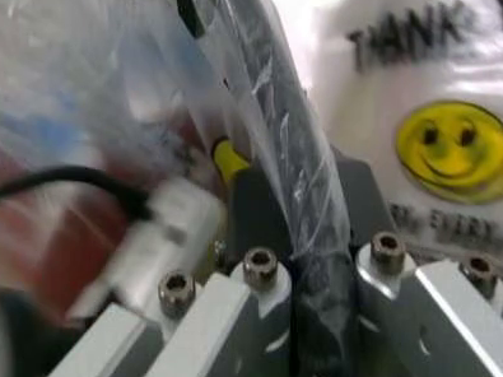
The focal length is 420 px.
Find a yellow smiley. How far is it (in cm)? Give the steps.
Pixel: (456, 148)
Endpoints: (417, 181), (502, 124)
Apparent size = √((502 - 417)² + (181 - 124)²) = 102 px
Real size ≈ 8.7 cm
Depth = focal length × real size / apparent size = 420 × 8.7 / 102 = 35.8 cm
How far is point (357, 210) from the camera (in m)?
0.111
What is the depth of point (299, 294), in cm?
10.0
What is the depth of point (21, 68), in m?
0.171
